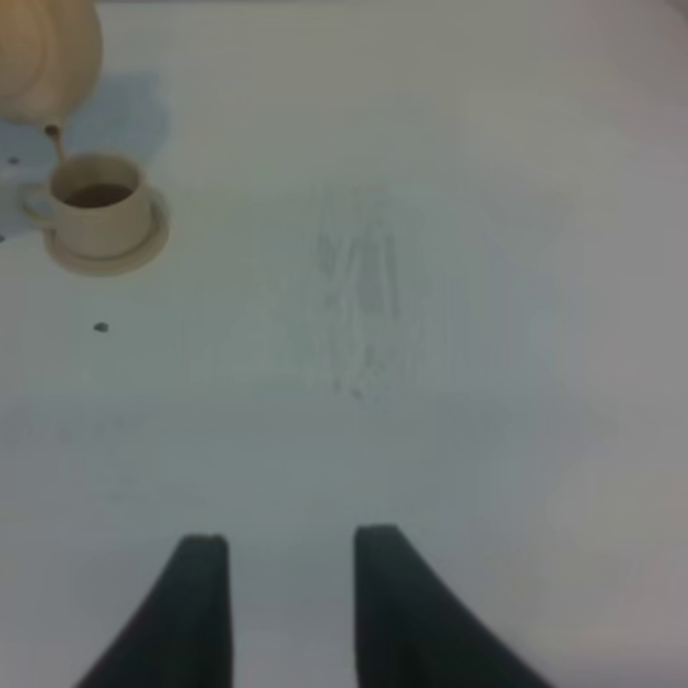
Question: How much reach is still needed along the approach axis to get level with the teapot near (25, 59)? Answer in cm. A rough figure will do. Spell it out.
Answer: thirty-five centimetres

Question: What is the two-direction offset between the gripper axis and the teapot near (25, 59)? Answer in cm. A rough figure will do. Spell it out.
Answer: left eleven centimetres / up four centimetres

